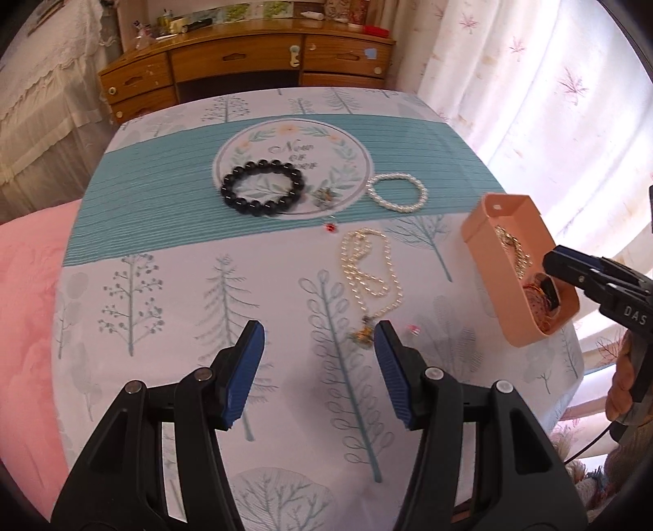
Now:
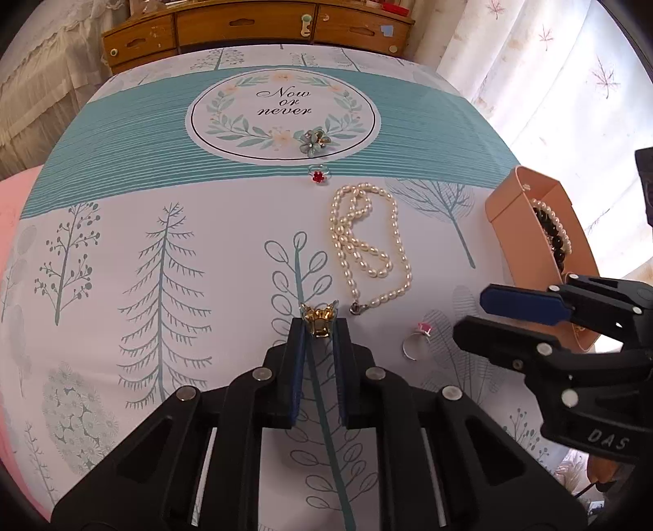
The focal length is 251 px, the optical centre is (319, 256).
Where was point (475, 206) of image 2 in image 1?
[452, 231]
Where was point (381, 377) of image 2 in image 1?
on the gripper
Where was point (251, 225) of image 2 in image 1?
[287, 268]
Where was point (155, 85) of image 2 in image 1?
[172, 138]
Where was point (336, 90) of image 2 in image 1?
[334, 139]
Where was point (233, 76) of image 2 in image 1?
[244, 130]
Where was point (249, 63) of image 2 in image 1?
[255, 113]
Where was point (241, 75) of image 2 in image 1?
[251, 129]
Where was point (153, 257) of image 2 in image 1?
[217, 297]
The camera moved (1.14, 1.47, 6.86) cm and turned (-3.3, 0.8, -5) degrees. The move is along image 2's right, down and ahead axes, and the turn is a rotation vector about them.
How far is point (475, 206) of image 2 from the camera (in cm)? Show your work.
Match in image 1: (452, 231)
Lens distortion: too large to triangulate
Depth: about 19.6 cm
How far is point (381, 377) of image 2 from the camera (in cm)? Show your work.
Match in image 1: it moves with the camera, so can't triangulate
Depth: about 7.5 cm
